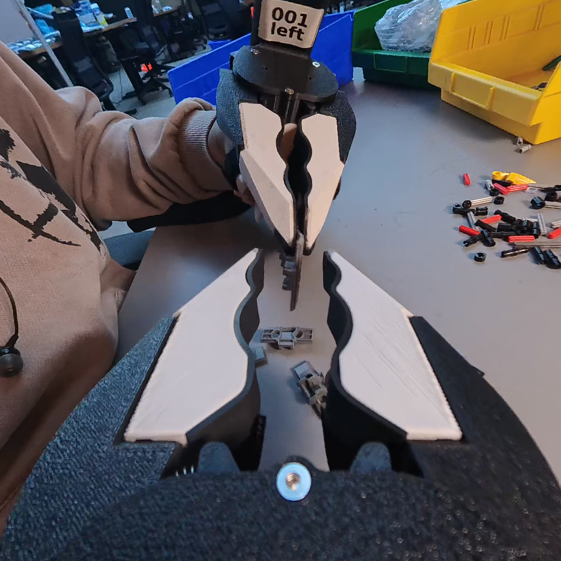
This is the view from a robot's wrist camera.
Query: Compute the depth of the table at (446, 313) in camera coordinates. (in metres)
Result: 0.199
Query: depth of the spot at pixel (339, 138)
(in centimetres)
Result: 19.4
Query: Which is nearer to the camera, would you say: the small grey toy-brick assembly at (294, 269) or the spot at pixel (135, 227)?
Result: small grey toy-brick assembly at (294, 269)
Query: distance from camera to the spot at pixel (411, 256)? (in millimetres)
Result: 243
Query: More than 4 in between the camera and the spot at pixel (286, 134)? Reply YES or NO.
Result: YES
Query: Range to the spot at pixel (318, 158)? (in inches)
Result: 7.2
